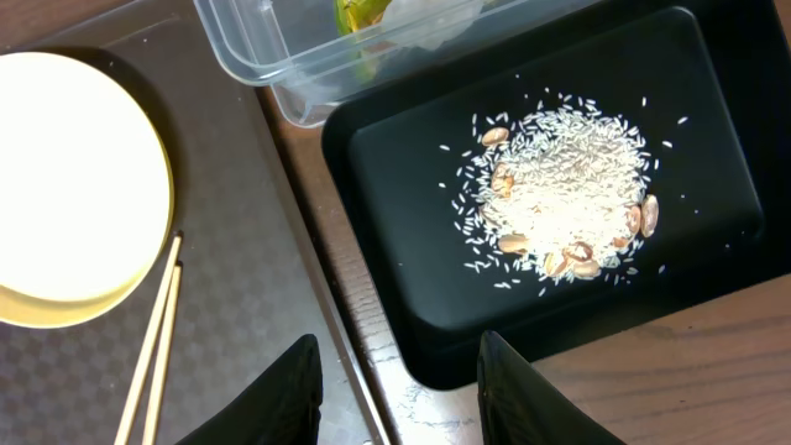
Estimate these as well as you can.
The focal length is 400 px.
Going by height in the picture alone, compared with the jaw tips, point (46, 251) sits higher.
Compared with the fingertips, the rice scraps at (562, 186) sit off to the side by 113 millimetres right.
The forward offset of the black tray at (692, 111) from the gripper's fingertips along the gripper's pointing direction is 204 millimetres.
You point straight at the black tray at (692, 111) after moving 201 millimetres right and 27 millimetres up.
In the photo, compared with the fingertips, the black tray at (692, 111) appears higher.
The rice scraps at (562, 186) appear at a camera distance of 267 millimetres.
